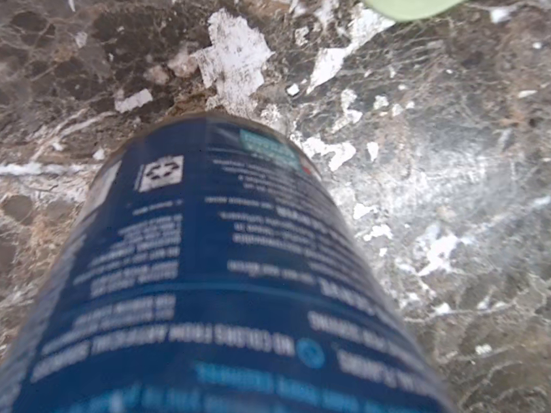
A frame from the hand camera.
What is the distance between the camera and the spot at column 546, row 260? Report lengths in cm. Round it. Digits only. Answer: 26
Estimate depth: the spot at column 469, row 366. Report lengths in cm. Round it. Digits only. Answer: 28
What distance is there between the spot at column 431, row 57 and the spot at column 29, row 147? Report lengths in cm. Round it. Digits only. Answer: 20
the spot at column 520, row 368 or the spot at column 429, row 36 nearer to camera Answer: spot at column 429, row 36
